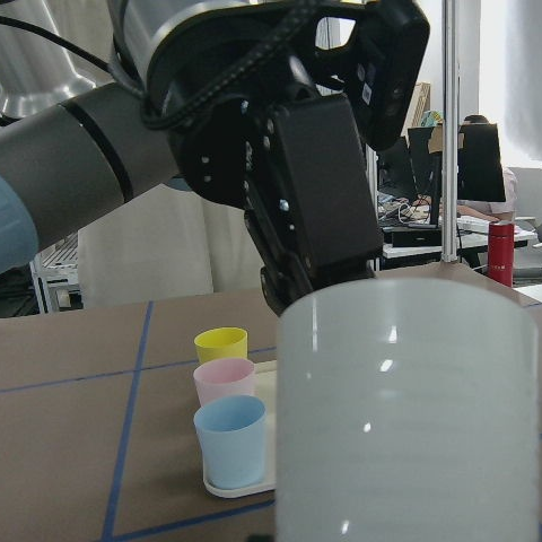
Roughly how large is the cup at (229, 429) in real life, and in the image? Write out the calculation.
True size: about 9.7 cm
Edge pixels: (229, 396), (229, 488)
Size in pixels = 488 - 396 = 92 px
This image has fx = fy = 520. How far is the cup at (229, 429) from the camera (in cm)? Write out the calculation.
Depth = focal length * true size / size in pixels = 520 * 9.7 / 92 = 54.8 cm
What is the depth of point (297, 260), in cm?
21.2
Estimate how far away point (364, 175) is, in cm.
19.8
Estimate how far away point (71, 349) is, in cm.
97.8
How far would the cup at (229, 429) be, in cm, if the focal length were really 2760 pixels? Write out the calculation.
Depth = focal length * true size / size in pixels = 2760 * 9.7 / 92 = 291.0 cm
